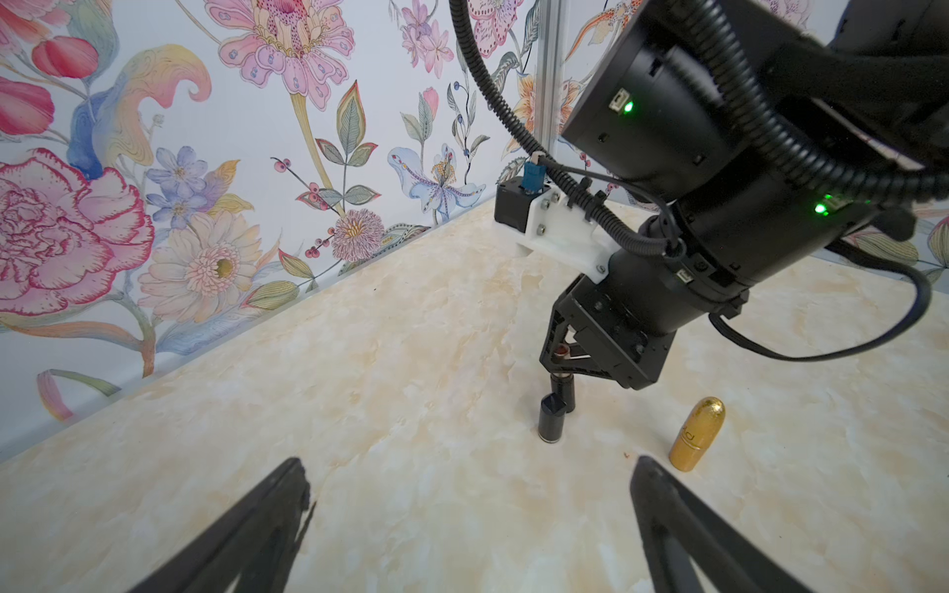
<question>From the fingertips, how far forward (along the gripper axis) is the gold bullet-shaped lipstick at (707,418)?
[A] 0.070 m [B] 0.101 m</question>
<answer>B</answer>
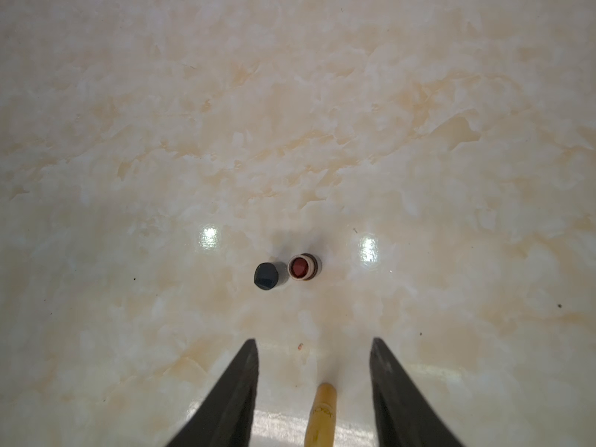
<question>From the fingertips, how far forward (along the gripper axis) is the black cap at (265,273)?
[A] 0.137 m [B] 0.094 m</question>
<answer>B</answer>
